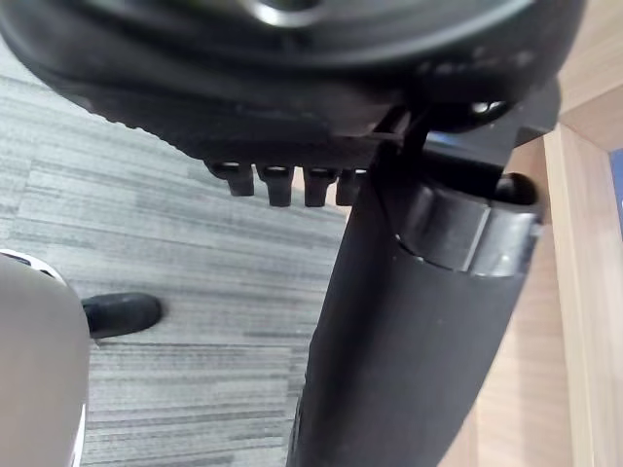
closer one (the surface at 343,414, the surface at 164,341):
surface at 343,414
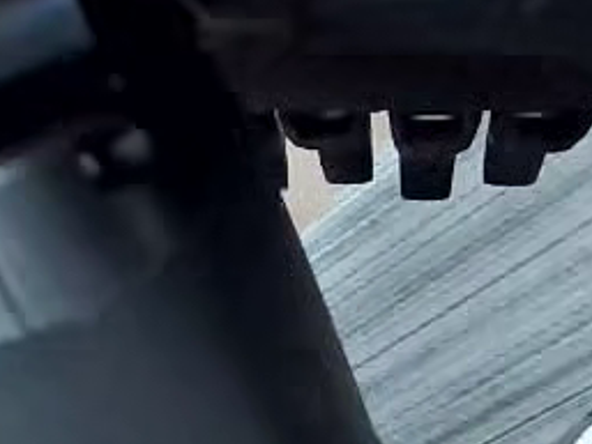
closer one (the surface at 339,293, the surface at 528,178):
surface at 528,178
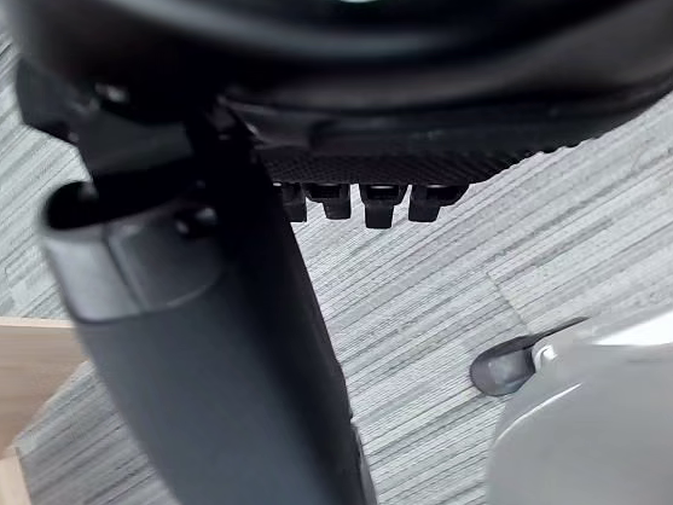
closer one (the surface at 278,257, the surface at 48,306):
surface at 278,257
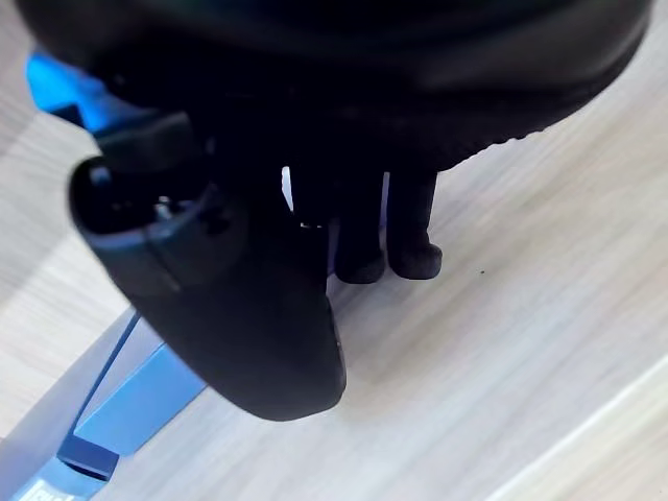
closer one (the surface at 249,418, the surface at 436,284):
surface at 436,284
